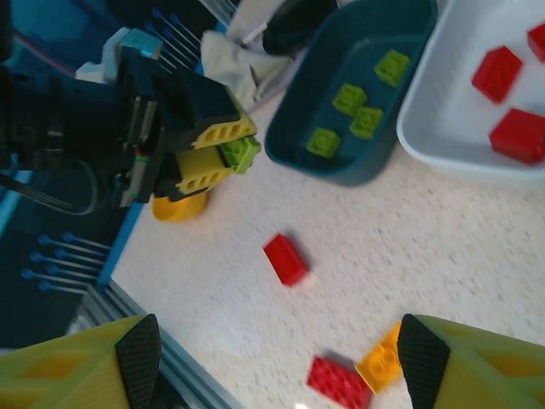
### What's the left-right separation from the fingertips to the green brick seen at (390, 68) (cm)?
Right 14.3 cm

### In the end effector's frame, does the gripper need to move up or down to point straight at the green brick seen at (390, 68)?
Up

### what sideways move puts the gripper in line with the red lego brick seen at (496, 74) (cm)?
Right 21.9 cm

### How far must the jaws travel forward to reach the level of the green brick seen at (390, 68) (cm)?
38.3 cm

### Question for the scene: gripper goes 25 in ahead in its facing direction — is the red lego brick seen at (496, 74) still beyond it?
No

